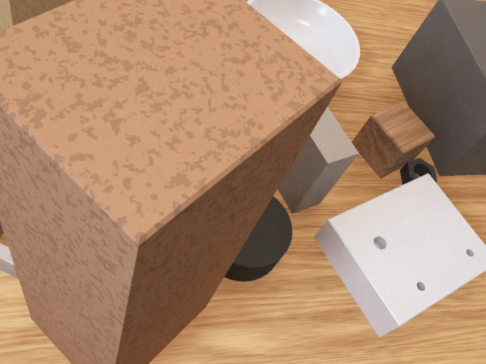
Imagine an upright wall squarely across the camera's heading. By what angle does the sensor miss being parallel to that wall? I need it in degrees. 55°
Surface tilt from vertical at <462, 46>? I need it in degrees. 0°
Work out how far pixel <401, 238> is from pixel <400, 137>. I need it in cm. 6.5 centimeters
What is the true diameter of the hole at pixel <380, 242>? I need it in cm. 0.8 centimeters
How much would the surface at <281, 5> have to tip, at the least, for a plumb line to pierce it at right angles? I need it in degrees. 48°
